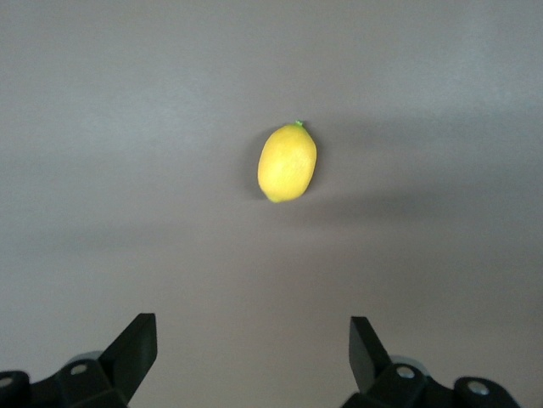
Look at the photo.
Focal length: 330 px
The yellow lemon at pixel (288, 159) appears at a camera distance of 355 mm.
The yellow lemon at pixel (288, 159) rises 49 mm from the table.
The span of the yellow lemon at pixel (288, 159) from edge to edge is 62 mm.
